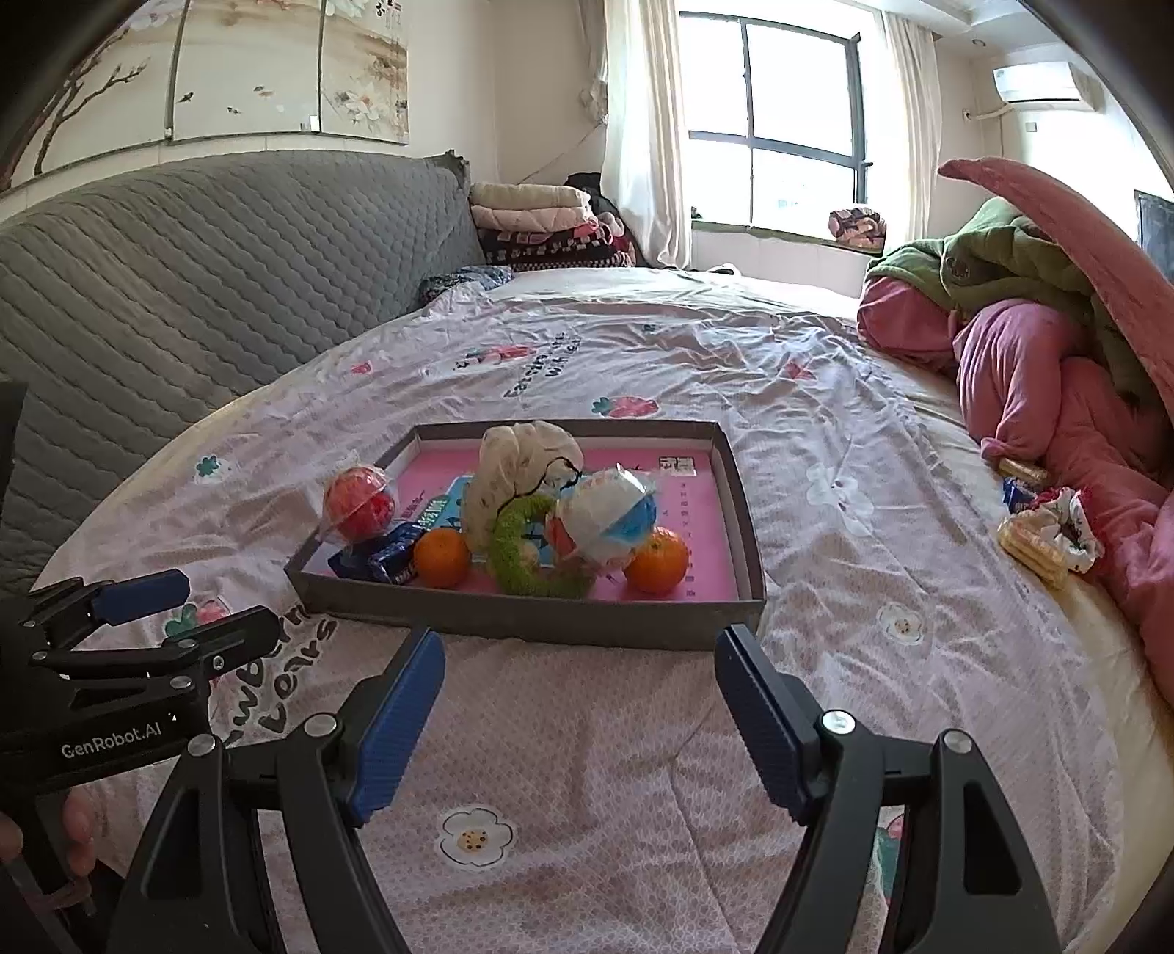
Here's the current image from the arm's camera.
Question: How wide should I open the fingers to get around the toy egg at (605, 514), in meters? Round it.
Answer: 0.05 meters.

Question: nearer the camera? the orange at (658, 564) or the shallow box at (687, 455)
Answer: The orange.

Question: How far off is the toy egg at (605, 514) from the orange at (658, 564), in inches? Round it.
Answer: 2 inches.

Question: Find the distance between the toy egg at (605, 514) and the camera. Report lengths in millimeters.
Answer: 217 millimeters.

